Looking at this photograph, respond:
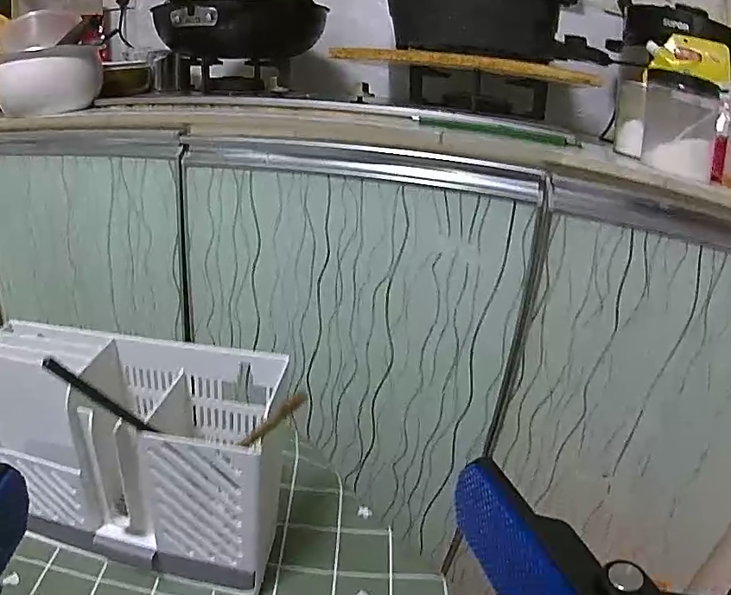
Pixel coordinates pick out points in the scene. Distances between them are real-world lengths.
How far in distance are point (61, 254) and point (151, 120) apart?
29.2 centimetres

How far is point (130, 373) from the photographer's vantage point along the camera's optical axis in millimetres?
382

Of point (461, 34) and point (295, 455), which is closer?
point (295, 455)

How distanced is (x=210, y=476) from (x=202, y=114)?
47.5 centimetres

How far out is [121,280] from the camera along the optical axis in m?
0.740

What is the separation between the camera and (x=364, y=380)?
27.36 inches

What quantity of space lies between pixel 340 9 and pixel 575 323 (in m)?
0.862

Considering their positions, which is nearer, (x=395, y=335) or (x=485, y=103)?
(x=395, y=335)

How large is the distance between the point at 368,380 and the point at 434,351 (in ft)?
0.327

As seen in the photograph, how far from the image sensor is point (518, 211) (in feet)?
1.857

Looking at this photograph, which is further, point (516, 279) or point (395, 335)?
point (395, 335)

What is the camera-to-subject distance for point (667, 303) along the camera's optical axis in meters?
0.539

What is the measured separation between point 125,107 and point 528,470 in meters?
0.769

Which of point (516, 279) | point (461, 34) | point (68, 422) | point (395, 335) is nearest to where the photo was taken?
point (68, 422)

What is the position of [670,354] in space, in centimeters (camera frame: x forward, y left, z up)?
(55.7, -37.1, -6.0)

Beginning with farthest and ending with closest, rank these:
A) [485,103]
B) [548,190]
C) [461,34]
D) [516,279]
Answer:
[485,103] → [461,34] → [516,279] → [548,190]

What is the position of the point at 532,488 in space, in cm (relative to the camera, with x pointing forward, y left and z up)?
(66.5, -23.7, -24.8)

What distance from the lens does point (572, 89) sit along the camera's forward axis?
0.970 meters

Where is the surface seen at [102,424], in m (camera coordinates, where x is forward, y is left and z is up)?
(0.318, 0.174, -0.086)

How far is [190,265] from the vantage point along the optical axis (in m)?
0.700

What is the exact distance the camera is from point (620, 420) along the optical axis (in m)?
0.601

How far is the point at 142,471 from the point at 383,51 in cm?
63.4

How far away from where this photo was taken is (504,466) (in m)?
0.665
